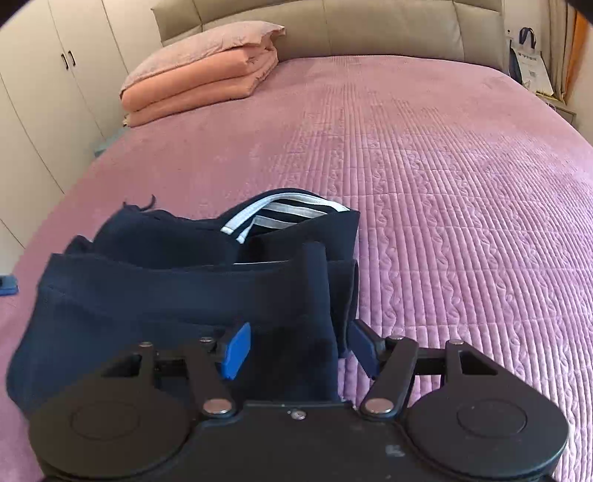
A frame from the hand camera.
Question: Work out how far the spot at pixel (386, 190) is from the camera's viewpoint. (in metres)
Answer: 0.356 metres.

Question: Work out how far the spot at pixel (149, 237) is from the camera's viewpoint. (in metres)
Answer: 0.278 metres.

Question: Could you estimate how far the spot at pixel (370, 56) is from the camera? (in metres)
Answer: 1.013 metres.

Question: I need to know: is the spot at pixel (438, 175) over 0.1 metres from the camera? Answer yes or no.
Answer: Yes.

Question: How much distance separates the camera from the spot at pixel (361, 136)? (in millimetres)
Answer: 472 millimetres.

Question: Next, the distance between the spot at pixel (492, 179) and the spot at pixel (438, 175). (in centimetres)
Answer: 9.3 centimetres.

